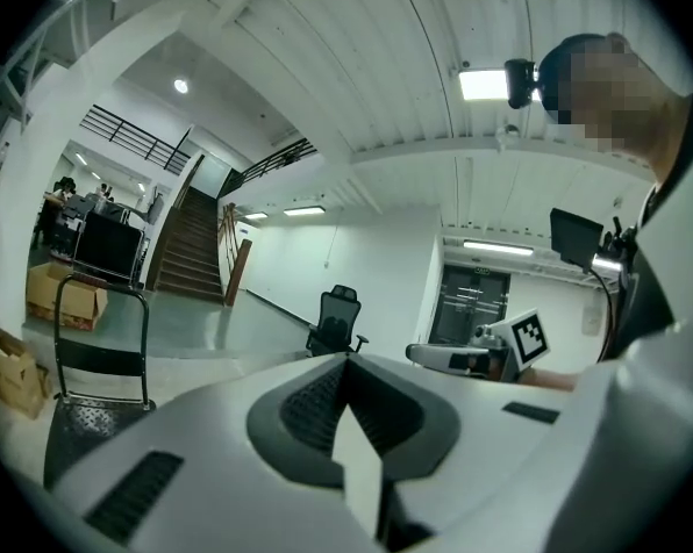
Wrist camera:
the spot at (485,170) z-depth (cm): 153.0
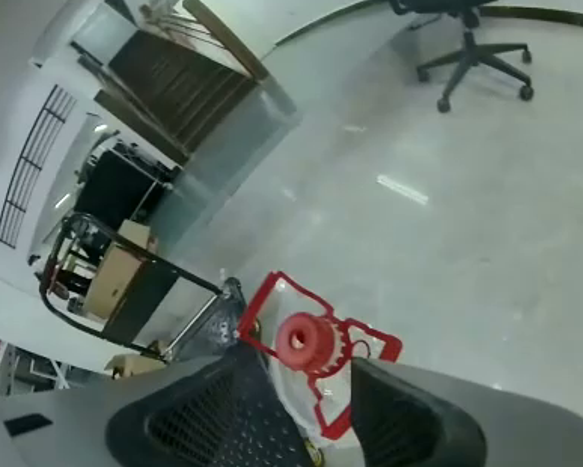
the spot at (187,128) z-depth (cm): 270.3
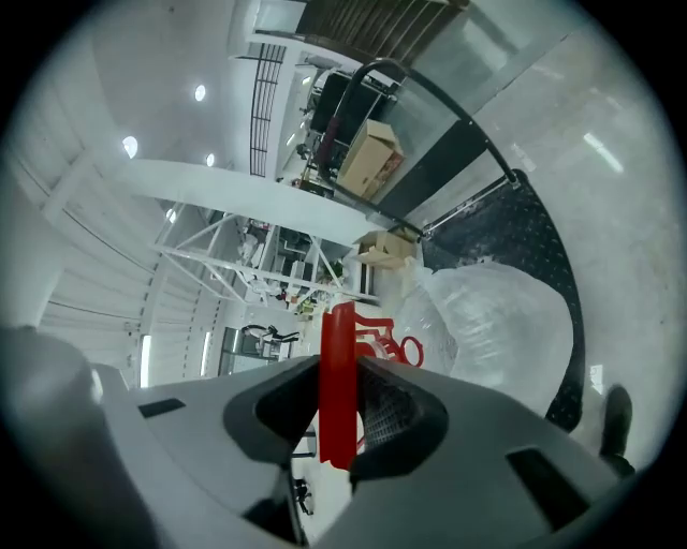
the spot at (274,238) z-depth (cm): 143.1
